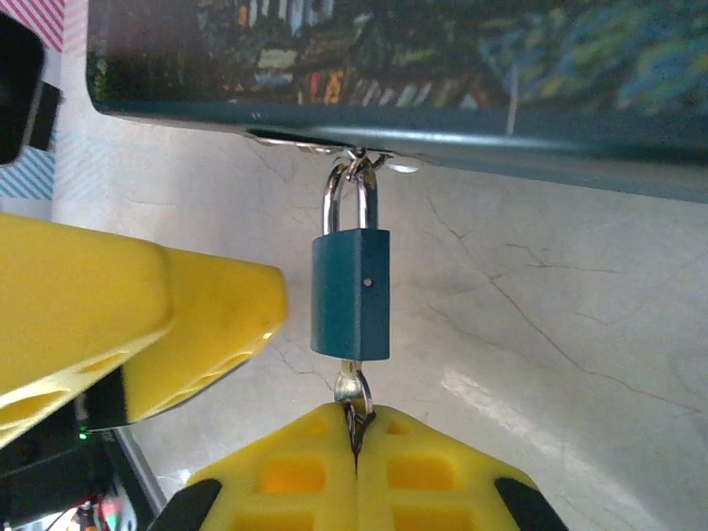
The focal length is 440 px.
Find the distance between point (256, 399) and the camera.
8 inches
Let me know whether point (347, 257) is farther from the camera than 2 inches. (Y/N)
Y
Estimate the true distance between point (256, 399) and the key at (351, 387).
5 inches
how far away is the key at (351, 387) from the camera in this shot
3 inches
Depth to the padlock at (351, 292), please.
3 inches
